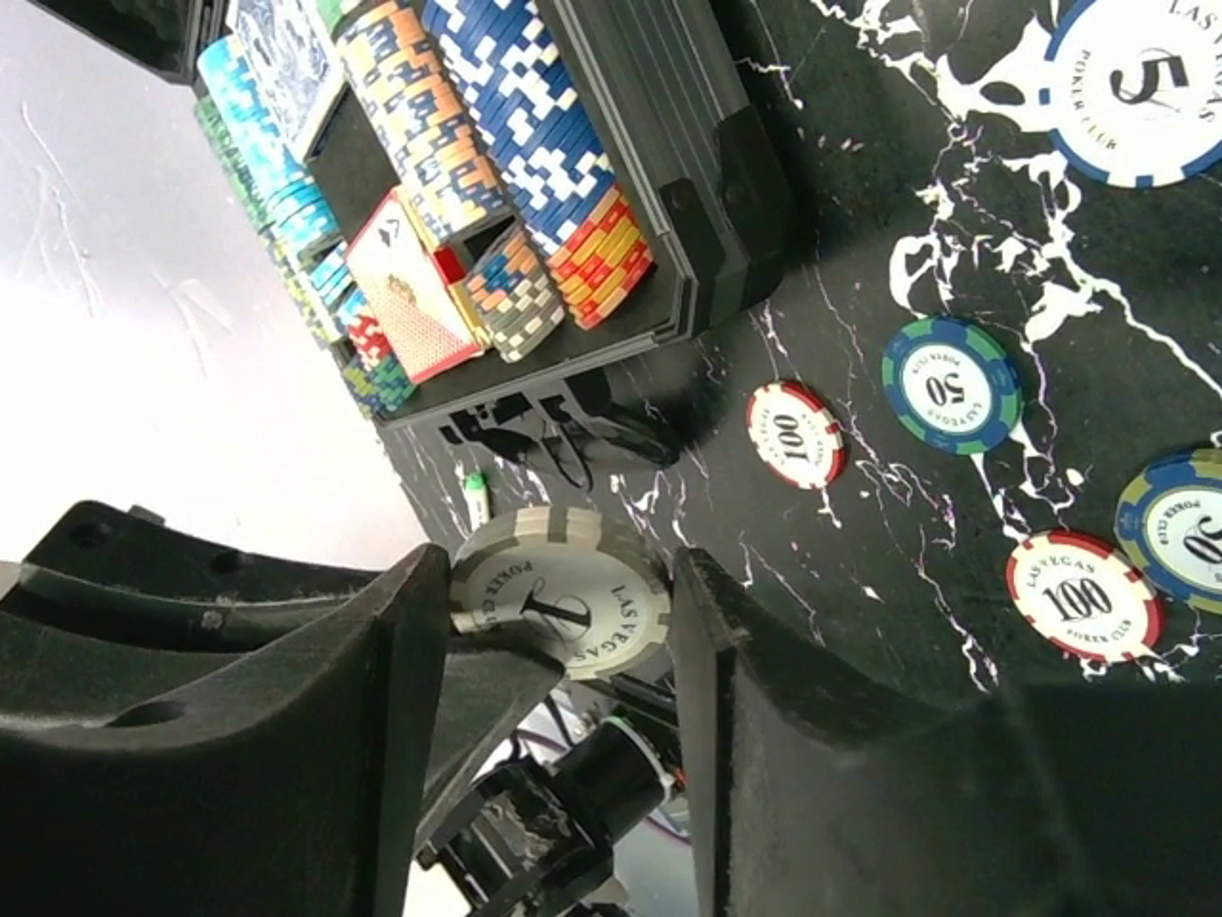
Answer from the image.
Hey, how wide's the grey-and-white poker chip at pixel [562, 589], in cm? Just about 2.7 cm.
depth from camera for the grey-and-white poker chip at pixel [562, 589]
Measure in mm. Roughly 143 mm from the viewpoint.
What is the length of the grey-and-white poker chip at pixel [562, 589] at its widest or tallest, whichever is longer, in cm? It's 3.8 cm long.
